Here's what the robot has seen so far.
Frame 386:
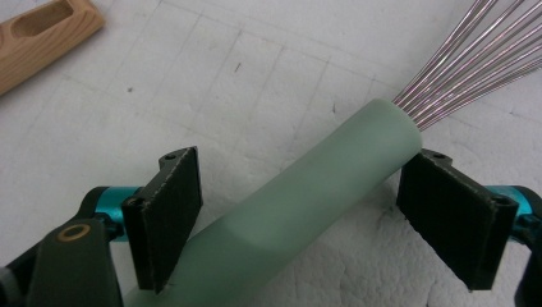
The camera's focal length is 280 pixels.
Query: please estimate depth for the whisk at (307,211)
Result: 77 millimetres.
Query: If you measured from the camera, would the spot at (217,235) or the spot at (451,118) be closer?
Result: The spot at (217,235).
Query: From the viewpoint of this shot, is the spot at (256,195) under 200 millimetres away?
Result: Yes.
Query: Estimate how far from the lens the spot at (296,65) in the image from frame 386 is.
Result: 109 millimetres.
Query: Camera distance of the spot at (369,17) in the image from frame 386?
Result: 112 millimetres.
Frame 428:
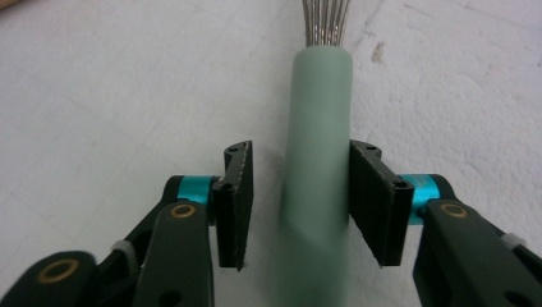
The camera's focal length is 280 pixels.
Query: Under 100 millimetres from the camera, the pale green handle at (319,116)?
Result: Yes.
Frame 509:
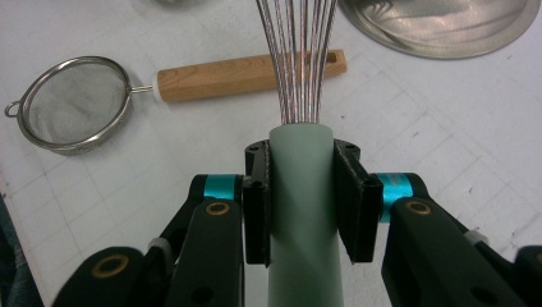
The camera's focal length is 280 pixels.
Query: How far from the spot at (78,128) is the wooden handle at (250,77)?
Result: 120 millimetres.
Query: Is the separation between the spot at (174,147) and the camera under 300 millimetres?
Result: Yes.
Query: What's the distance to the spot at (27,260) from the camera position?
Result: 157 millimetres.
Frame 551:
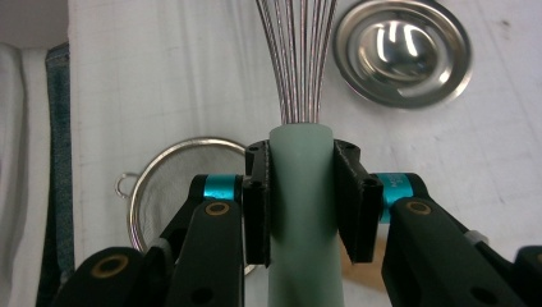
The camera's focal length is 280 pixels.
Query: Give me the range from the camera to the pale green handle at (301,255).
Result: 83 millimetres.
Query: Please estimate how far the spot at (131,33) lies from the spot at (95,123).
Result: 59 millimetres.
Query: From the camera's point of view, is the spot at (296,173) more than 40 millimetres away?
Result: Yes.
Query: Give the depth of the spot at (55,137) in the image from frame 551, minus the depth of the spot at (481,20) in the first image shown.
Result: 117 millimetres.
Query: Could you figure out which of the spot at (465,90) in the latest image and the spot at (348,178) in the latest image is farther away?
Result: The spot at (465,90) in the latest image.
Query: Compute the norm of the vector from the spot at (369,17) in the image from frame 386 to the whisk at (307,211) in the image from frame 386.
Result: 85 millimetres.
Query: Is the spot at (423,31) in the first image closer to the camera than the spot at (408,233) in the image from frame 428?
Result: No.
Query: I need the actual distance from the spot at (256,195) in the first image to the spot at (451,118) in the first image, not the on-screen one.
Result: 78 millimetres.
